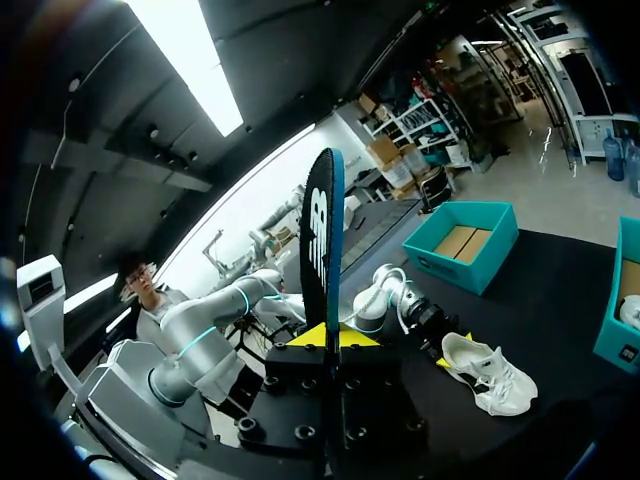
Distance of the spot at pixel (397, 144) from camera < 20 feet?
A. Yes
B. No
A
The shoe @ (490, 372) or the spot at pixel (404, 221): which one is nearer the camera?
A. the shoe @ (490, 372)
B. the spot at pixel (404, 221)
A
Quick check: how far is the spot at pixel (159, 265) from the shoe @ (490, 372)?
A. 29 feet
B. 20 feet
B
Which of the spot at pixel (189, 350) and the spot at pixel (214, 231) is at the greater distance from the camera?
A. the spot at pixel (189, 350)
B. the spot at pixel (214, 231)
B
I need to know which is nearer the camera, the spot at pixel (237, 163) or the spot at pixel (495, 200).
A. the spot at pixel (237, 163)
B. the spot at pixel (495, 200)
B
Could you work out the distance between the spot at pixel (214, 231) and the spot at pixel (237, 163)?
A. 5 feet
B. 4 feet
A
